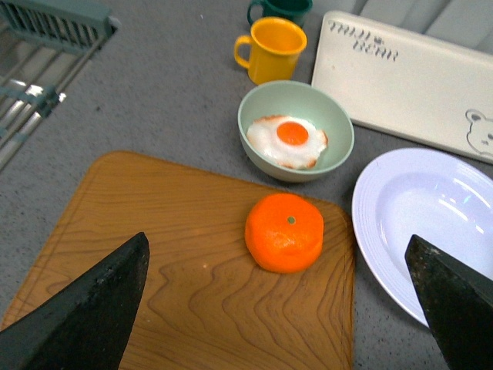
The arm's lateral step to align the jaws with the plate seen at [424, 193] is 21.2 centimetres right.
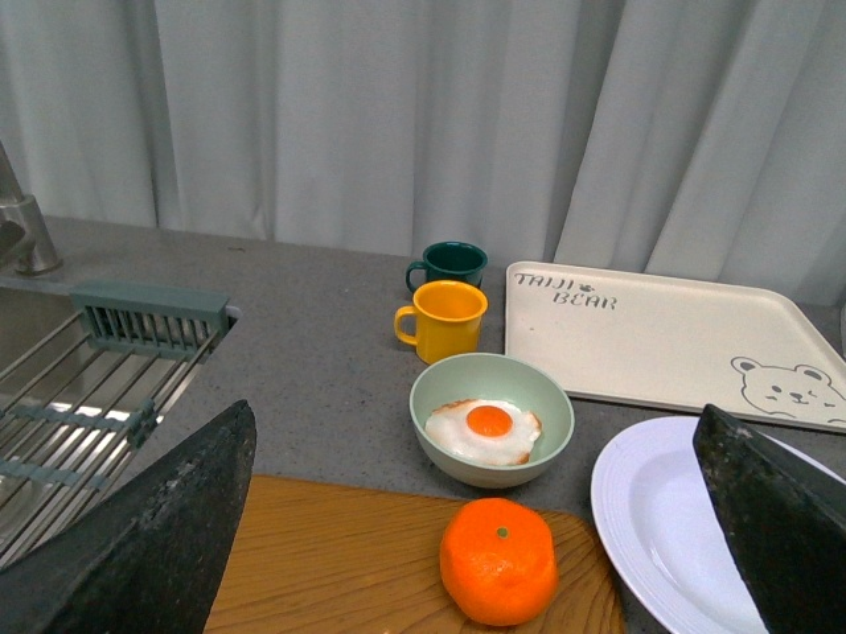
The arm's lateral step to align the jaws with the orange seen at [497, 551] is 3.5 centimetres right.
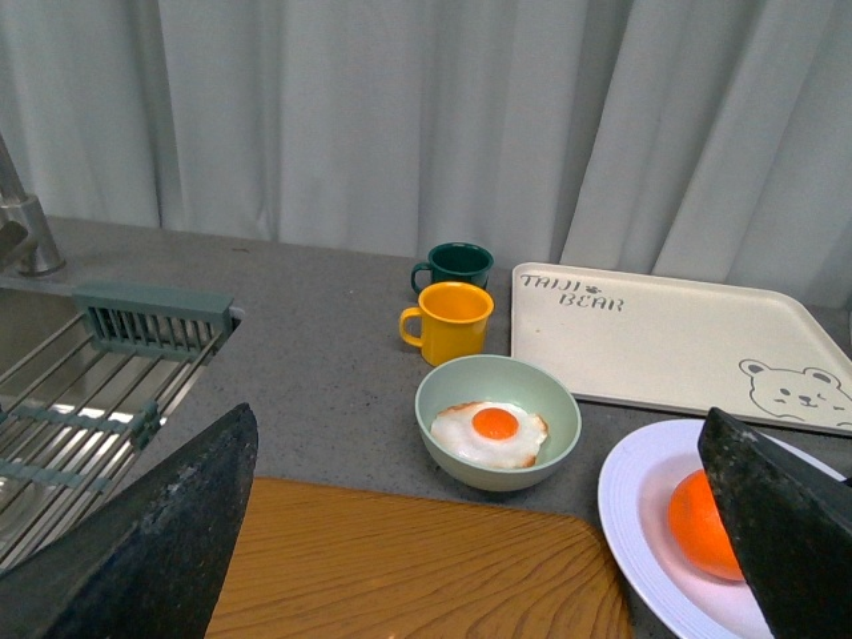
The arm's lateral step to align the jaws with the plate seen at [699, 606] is 17.5 centimetres right.
